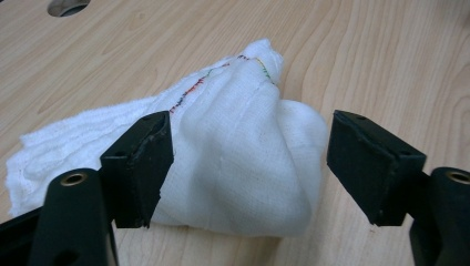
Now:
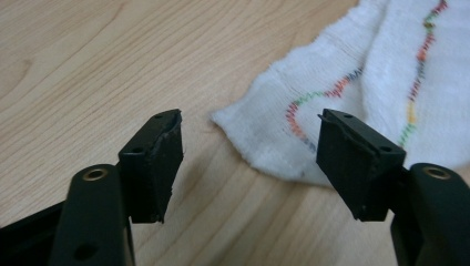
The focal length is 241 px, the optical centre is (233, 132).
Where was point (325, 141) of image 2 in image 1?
on the gripper
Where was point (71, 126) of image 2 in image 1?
out of view
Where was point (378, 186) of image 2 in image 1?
on the gripper
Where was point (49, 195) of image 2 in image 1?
out of view
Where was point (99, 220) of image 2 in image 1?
on the gripper
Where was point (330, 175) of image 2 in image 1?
on the gripper
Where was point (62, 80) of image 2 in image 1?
out of view
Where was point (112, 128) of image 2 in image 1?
out of view
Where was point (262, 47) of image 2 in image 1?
out of view
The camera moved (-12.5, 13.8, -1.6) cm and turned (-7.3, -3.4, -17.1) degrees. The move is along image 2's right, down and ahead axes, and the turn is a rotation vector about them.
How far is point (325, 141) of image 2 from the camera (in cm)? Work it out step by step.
In image 1: it moves with the camera, so can't triangulate
Depth by eye: about 9.4 cm
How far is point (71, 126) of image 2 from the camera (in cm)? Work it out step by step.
In image 1: out of view, so can't triangulate
Depth by eye: about 12.0 cm
